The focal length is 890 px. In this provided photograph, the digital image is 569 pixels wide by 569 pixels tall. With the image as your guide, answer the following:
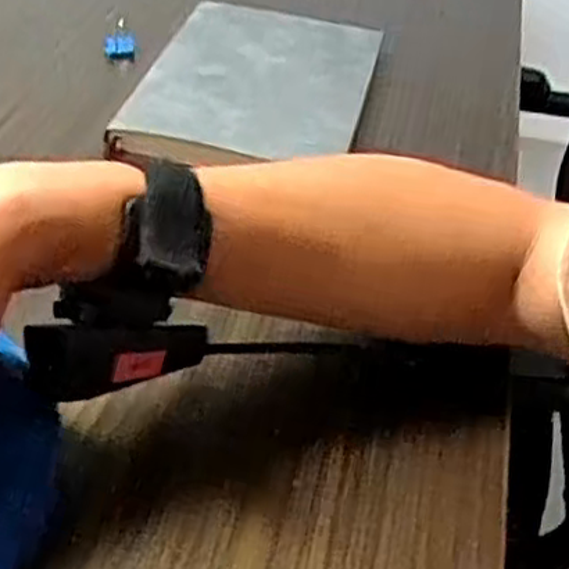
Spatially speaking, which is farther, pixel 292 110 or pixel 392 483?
pixel 292 110

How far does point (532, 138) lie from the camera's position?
1068 mm

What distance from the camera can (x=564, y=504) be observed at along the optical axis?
84.9 centimetres

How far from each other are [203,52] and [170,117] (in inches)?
3.79

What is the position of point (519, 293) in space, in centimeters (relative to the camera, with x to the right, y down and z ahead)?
(9.9, 0.5, 38.5)

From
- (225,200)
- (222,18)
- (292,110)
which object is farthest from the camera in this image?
(222,18)

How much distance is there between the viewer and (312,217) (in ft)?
1.151

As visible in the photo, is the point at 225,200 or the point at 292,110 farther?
the point at 292,110

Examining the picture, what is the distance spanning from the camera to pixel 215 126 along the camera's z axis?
553 mm

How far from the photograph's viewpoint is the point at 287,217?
347 millimetres

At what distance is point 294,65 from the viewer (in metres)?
0.625

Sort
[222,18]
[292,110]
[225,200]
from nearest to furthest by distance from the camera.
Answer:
[225,200], [292,110], [222,18]

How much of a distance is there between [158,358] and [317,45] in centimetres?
37.0

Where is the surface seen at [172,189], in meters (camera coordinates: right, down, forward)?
(-0.040, -0.033, 0.318)

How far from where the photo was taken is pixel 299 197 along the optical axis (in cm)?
34.7

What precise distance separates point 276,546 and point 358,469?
0.050 m

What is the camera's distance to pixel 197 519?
339 mm

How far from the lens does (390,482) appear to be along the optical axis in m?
0.361

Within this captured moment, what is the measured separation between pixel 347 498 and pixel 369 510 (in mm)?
10

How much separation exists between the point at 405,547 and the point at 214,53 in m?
0.398

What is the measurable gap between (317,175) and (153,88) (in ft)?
0.814

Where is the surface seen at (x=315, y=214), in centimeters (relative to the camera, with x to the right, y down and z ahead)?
(1.2, -2.7, 35.1)
